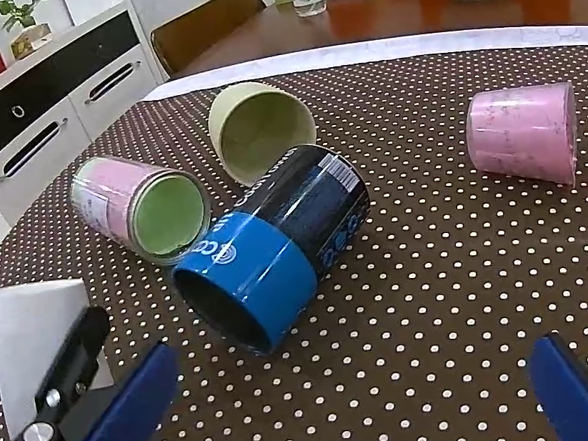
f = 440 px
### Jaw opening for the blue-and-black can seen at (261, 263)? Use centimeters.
5.7 centimeters

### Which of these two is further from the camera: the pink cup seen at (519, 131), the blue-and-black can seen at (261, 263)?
the pink cup

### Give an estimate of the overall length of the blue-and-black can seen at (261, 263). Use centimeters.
12.2 centimeters

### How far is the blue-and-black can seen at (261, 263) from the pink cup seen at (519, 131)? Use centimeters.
17.2 centimeters

